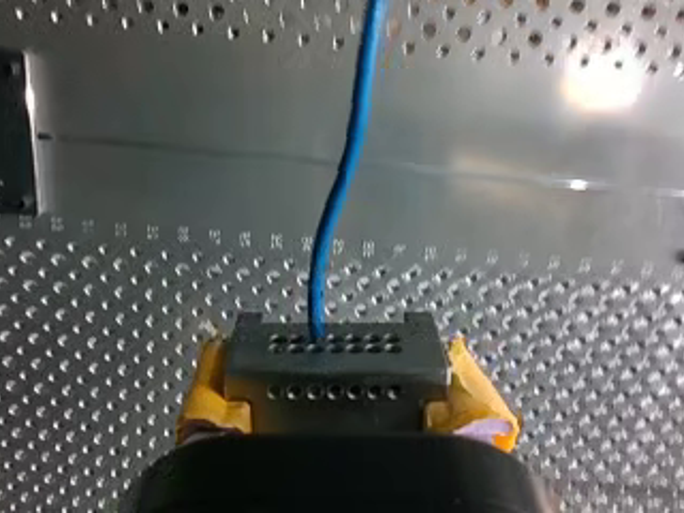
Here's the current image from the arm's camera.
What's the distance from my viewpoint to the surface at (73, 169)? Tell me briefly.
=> The surface at (73, 169) lies at roughly 15.6 in from the camera.
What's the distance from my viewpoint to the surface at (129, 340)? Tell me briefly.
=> The surface at (129, 340) lies at roughly 17.2 in from the camera.
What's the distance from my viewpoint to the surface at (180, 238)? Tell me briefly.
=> The surface at (180, 238) lies at roughly 16.2 in from the camera.
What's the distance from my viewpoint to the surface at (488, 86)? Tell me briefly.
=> The surface at (488, 86) lies at roughly 15.0 in from the camera.
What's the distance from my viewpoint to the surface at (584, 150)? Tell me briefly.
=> The surface at (584, 150) lies at roughly 15.5 in from the camera.
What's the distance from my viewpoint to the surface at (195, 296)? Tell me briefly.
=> The surface at (195, 296) lies at roughly 16.8 in from the camera.
